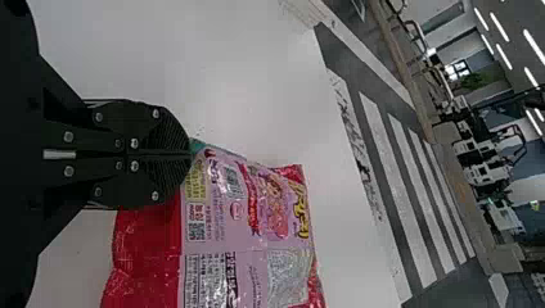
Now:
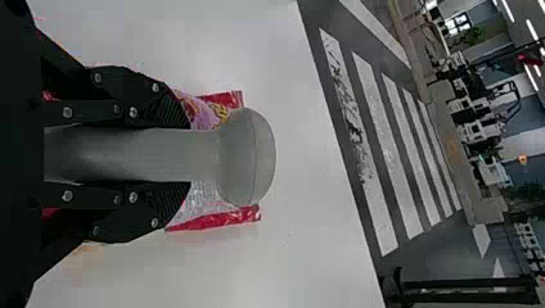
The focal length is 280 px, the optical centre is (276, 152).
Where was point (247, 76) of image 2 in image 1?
[265, 97]
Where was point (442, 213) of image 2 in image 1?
[456, 260]
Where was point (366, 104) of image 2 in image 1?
[374, 143]
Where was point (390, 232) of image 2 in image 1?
[403, 280]
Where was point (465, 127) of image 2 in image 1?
[472, 169]
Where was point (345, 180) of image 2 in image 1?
[371, 220]
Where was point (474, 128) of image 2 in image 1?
[482, 171]
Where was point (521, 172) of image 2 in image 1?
[533, 218]
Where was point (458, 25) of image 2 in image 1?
[457, 71]
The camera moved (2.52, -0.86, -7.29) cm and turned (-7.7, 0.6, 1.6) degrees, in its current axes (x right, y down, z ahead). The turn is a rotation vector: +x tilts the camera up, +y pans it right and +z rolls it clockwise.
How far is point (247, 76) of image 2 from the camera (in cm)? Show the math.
In image 1: (265, 97)
Lens distortion: small
With the camera's turn undone = (265, 97) rotated by (7.7, -0.6, -1.6) degrees = (259, 57)
Parallax in y = 57 - 76 = -19 px
Pixels from centre = 57 - 152 = -95 px
Depth = (focal length * move down - pixels from centre * move ahead) / parallax = (280 * (-0.86) - (-95) * (-7.29)) / (-19) = (-240.8 - 692.55) / (-19) = -933.35 / (-19) = 49.1 cm
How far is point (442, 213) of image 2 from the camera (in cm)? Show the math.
In image 1: (456, 260)
Lens distortion: small
With the camera's turn undone = (456, 260) rotated by (7.7, -0.6, -1.6) degrees = (447, 213)
Parallax in x = 447 - 442 = 5 px, too small to triangulate
Estimated depth: about 415.3 cm
